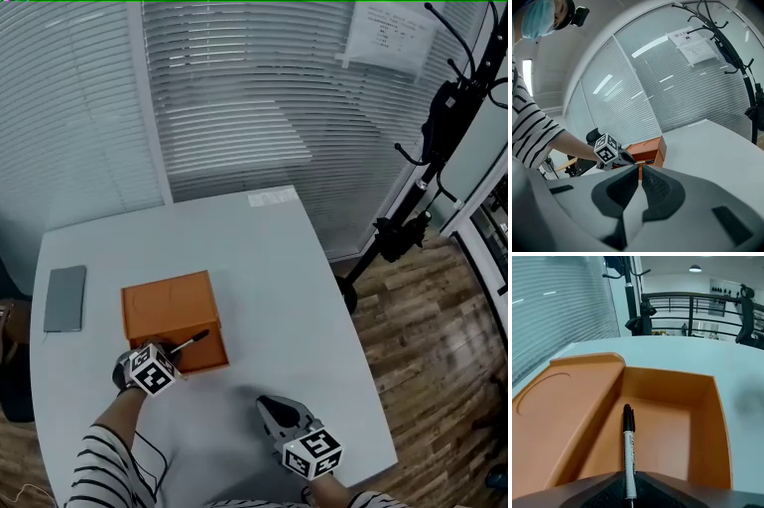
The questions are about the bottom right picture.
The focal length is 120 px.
- distant one of the black pen @ column 629, row 462, the spot at column 628, row 342: spot at column 628, row 342
- distant one of the orange box @ column 710, row 441, the spot at column 543, row 322: spot at column 543, row 322
- distant one of the spot at column 674, row 303, the spot at column 536, row 368: spot at column 674, row 303
- distant one of the spot at column 615, row 327, the spot at column 549, row 323: spot at column 615, row 327
- real distance the black pen @ column 629, row 462 to the spot at column 615, row 327 (inches): 47.3
- the spot at column 569, row 359 distance from viewpoint (inches): 7.2
